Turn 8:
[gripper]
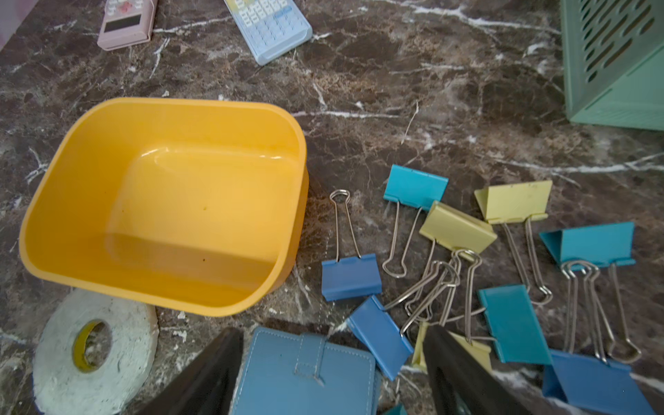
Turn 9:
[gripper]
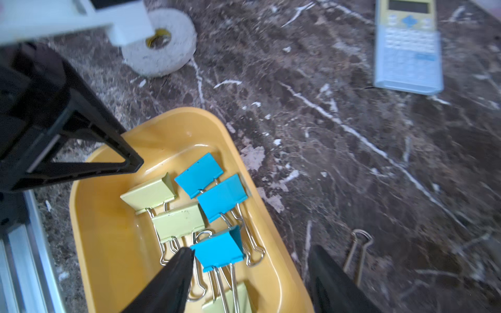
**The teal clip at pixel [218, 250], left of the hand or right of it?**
left

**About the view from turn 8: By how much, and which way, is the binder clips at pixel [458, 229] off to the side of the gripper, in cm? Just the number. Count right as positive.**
+10.7

